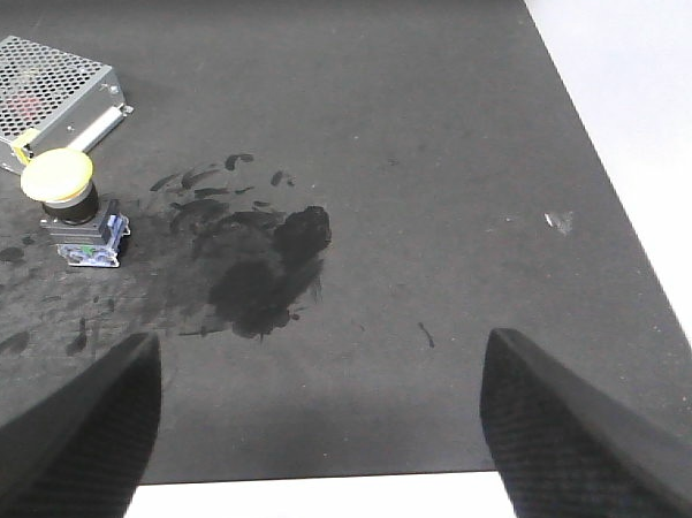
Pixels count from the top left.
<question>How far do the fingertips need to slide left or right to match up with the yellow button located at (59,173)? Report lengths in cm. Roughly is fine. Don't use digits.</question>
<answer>left: fifteen centimetres</answer>
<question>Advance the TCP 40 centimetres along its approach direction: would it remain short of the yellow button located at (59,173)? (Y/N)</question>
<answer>N</answer>
